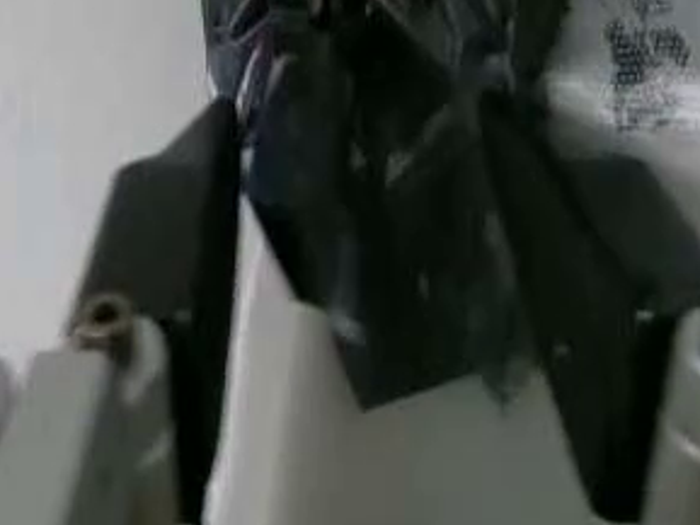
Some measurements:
Operator: From the camera's point of view, which is nearer: the spot at (514, 402) or the spot at (451, 73)?
A) the spot at (514, 402) B) the spot at (451, 73)
Robot: B) the spot at (451, 73)
Operator: How far into the scene is the spot at (480, 448), counting from the camera?
A) 25 inches B) 9 inches C) 6 inches D) 15 inches
Robot: C) 6 inches
Operator: What distance separates the spot at (316, 211) from the camera?
A) 8 inches B) 5 inches
Robot: B) 5 inches
Operator: Who is nearer to the camera, the spot at (434, 119) or the spot at (25, 310)?
A) the spot at (434, 119) B) the spot at (25, 310)
Robot: A) the spot at (434, 119)
